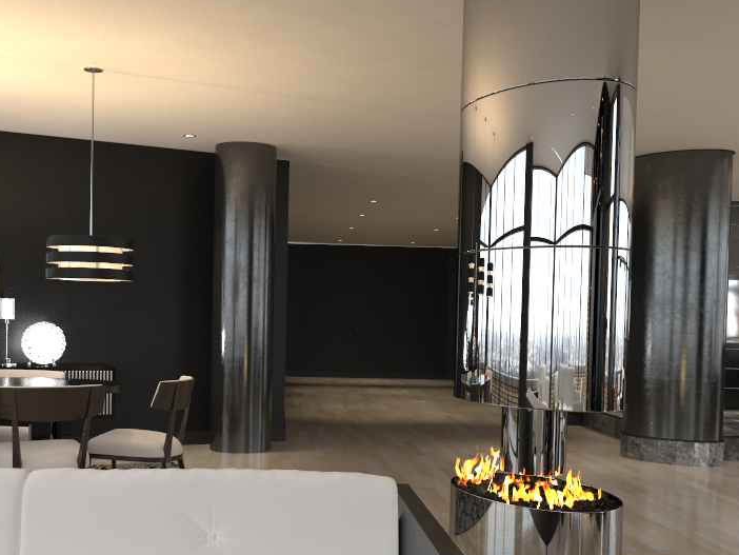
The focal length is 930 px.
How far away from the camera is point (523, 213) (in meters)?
3.47

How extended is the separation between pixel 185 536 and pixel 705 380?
673cm

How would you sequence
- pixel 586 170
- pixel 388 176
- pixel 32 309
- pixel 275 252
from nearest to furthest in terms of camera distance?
pixel 586 170 < pixel 32 309 < pixel 275 252 < pixel 388 176

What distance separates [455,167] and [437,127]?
1.94 meters

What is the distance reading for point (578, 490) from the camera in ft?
11.3

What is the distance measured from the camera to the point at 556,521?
3.34 m

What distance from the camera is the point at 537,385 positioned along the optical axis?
11.1 feet

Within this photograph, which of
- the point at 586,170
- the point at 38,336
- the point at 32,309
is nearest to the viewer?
the point at 586,170

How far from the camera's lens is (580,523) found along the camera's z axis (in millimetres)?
3323

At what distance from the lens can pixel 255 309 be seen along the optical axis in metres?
8.17

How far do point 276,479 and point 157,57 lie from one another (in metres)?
3.84

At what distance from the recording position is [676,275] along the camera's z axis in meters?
8.23

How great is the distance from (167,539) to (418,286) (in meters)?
17.1

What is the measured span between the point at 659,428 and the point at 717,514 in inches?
88.7

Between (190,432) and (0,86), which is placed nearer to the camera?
(0,86)

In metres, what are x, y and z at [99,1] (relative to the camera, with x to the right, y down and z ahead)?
(-1.33, -1.35, 4.63)

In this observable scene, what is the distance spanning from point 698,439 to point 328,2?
538 cm

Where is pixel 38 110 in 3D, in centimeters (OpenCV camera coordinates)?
(-251, -127, 707)

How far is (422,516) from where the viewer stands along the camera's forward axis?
2.15 metres

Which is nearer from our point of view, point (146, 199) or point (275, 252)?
point (146, 199)

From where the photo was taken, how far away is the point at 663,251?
27.3 feet

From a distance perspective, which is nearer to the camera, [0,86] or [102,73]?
[102,73]

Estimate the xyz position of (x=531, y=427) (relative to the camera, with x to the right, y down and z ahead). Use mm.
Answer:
(634, 587, 3639)
